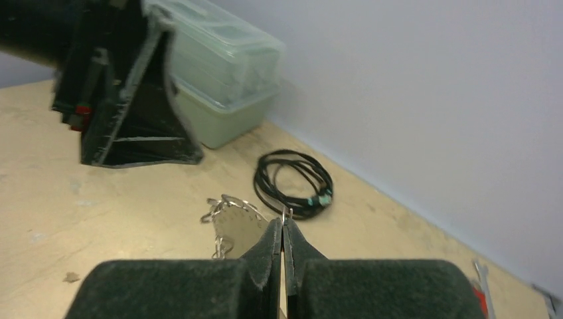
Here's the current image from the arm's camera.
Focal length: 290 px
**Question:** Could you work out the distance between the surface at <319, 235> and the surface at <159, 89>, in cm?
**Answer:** 42.6 cm

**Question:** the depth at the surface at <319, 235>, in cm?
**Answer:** 53.0 cm

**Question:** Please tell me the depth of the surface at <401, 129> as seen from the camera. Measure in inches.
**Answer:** 25.3 in

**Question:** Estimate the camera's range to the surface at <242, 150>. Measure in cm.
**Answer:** 63.8 cm

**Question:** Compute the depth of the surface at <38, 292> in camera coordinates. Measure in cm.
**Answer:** 32.5 cm

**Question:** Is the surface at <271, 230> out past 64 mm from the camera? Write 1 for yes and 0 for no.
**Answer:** 1

